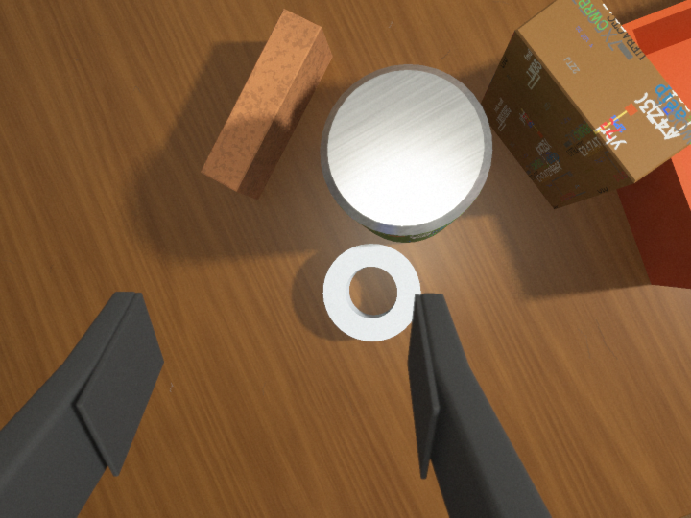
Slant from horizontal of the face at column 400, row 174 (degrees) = 0
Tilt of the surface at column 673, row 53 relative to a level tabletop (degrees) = 0
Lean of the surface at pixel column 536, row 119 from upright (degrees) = 0
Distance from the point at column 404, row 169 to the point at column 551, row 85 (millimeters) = 70
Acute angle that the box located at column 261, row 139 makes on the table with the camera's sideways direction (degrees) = 62
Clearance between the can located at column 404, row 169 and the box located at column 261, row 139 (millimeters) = 45
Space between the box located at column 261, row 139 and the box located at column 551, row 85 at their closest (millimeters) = 100
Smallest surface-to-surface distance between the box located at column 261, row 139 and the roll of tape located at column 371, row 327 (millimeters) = 68
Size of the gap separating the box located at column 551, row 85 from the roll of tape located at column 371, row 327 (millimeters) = 91
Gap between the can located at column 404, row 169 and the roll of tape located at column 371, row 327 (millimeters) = 4
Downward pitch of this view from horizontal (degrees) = 83
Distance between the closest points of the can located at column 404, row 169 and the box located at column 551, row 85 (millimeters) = 27
